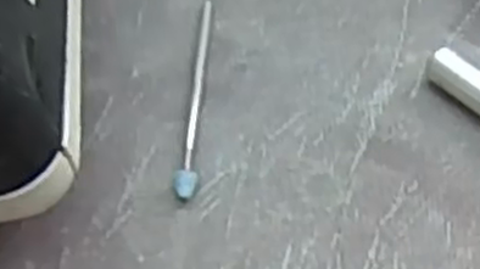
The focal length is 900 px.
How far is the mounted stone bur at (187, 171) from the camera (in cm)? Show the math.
Opposite edges: (212, 2), (180, 200)
Actual size ~ 4.0 cm
Size in the image = sqrt((212 - 180)**2 + (200 - 2)**2) = 201 px
Depth = focal length * actual size / size in the image = 900 * 4.0 / 201 = 17.9 cm
